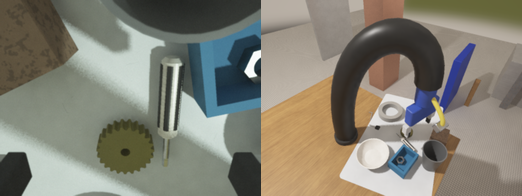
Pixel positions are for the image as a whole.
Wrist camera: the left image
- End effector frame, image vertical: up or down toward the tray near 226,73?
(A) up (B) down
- (A) up
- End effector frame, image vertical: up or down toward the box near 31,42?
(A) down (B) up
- (B) up
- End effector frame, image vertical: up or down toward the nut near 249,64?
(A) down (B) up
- (B) up
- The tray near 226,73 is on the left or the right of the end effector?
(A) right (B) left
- (A) right
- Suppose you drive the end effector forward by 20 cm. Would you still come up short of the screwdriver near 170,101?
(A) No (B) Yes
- (A) No
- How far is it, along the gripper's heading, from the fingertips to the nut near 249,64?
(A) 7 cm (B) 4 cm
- (A) 7 cm
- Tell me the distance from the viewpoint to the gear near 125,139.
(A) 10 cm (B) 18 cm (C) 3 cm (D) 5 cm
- (B) 18 cm
